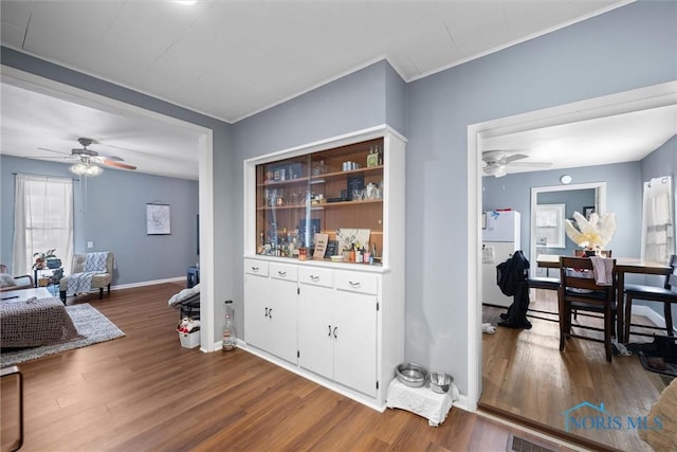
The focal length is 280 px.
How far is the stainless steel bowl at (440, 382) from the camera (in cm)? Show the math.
Endpoints: (427, 382), (453, 382)
Real span: about 20.4 cm
Span in pixels = 453 - 427 = 26 px
Distance = focal length * real span / span in pixels = 280 * 20.4 / 26 = 219.7 cm
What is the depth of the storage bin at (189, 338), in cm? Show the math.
Endpoints: (179, 339), (200, 339)
Real span: about 24.3 cm
Span in pixels = 200 - 179 = 21 px
Distance = focal length * real span / span in pixels = 280 * 24.3 / 21 = 324.0 cm
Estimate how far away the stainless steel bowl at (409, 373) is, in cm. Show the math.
Endpoints: (394, 375), (428, 375)
Real span: about 27.3 cm
Span in pixels = 428 - 394 = 34 px
Distance = focal length * real span / span in pixels = 280 * 27.3 / 34 = 224.8 cm
